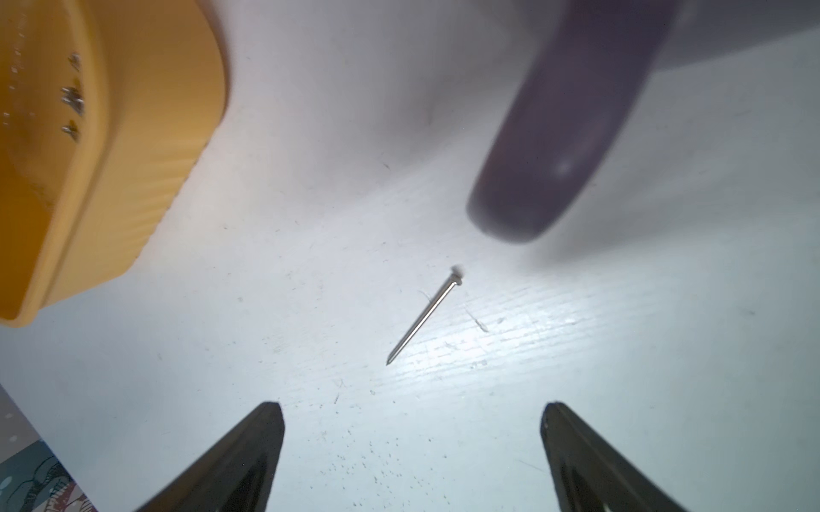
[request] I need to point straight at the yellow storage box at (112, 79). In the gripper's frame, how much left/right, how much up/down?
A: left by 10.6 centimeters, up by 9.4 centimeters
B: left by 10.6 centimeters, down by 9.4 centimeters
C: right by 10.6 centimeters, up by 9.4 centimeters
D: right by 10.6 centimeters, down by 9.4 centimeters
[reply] A
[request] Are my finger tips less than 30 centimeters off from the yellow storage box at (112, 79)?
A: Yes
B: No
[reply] A
